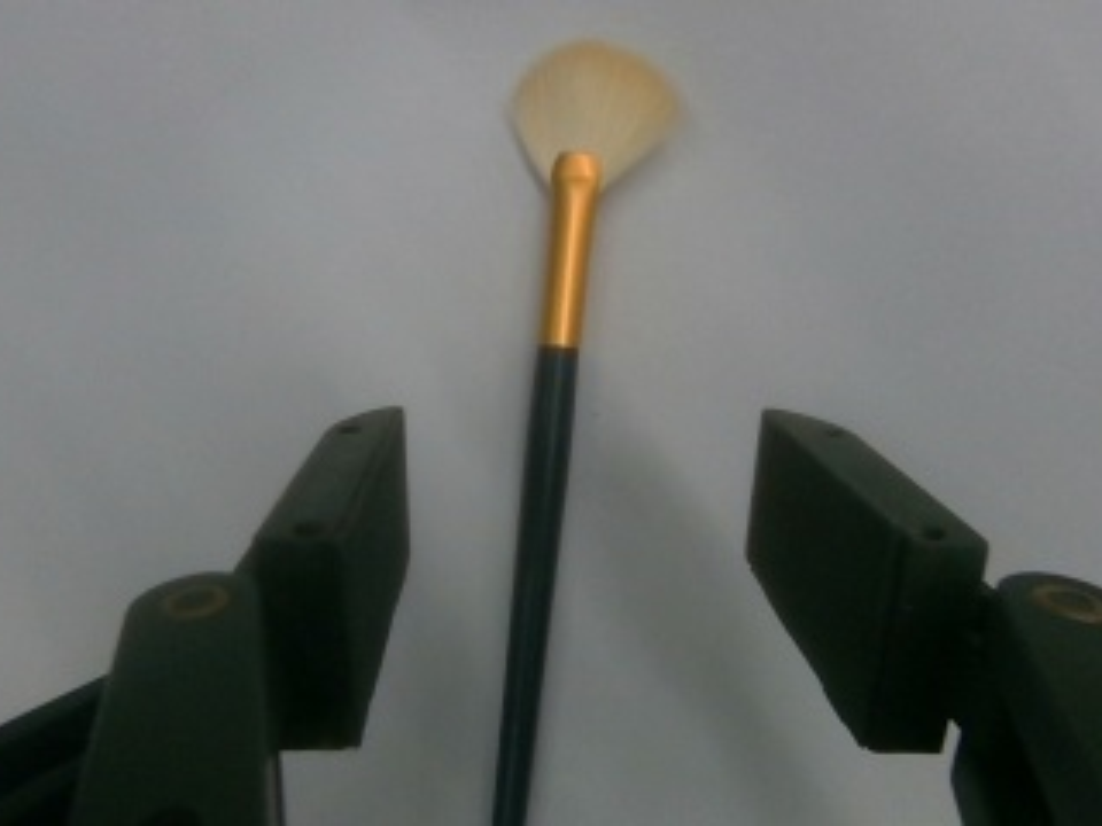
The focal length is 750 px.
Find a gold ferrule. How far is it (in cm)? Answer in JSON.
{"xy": [576, 166], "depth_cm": 13.1}
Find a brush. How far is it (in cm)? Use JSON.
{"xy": [597, 108], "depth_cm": 13.6}
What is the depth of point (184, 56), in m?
0.138
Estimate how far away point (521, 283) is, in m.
0.137
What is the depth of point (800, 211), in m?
0.139
